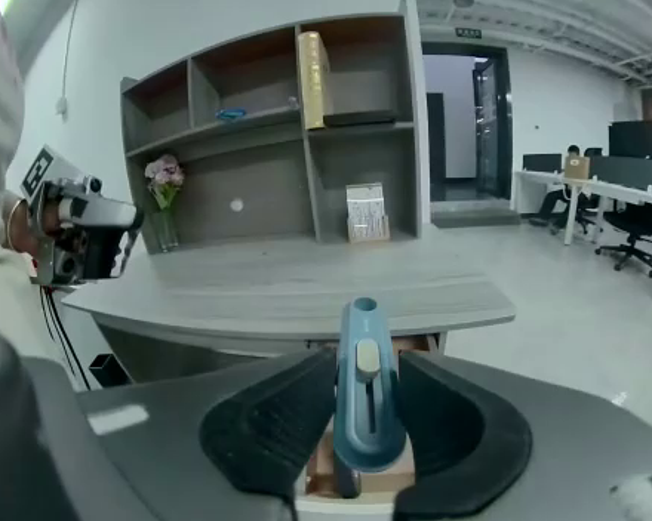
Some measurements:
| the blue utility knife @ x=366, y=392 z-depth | 10.1 cm. |
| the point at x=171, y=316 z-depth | 34.5 cm. |
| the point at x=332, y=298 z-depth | 33.8 cm. |
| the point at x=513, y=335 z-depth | 94.4 cm. |
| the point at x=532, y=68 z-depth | 164.9 cm. |
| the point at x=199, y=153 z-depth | 65.7 cm. |
